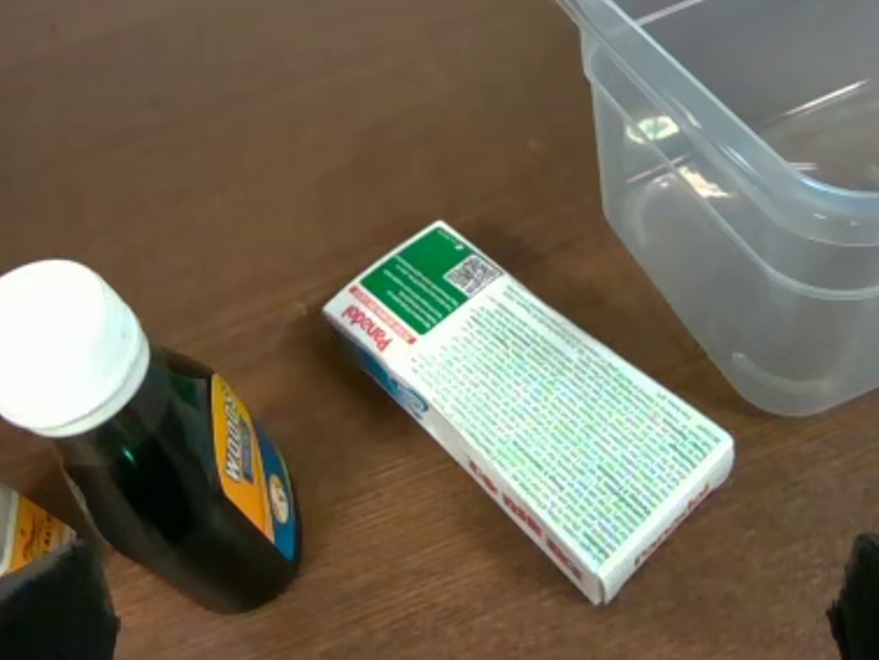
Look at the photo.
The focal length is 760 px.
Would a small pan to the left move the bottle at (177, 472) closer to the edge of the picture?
No.
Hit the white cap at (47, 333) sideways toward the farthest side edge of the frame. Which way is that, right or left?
Right.
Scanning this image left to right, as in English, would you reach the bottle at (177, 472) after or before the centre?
Before.
